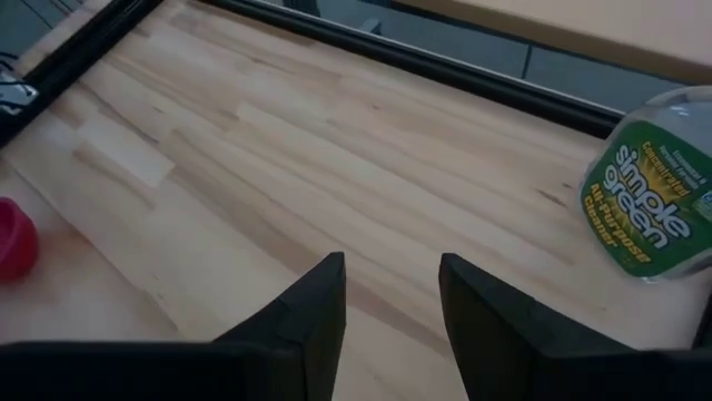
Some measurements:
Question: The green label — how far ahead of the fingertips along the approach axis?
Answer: 12.8 centimeters

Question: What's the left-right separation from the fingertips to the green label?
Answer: 18.4 centimeters to the right

